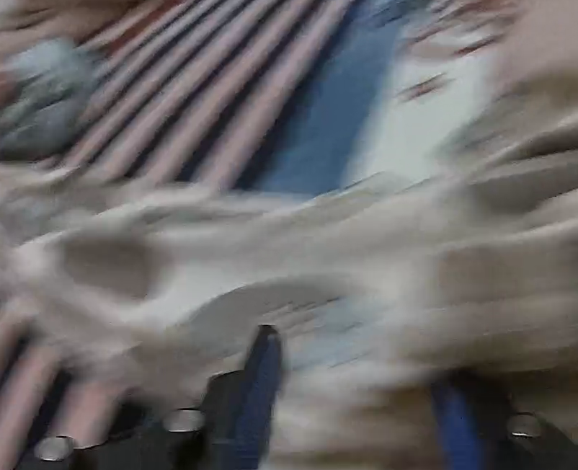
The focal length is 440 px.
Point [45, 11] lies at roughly 69.6 centimetres from the camera.
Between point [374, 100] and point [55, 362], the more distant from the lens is point [374, 100].
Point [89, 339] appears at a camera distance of 26.5 centimetres.
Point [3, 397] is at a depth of 26.2 centimetres.
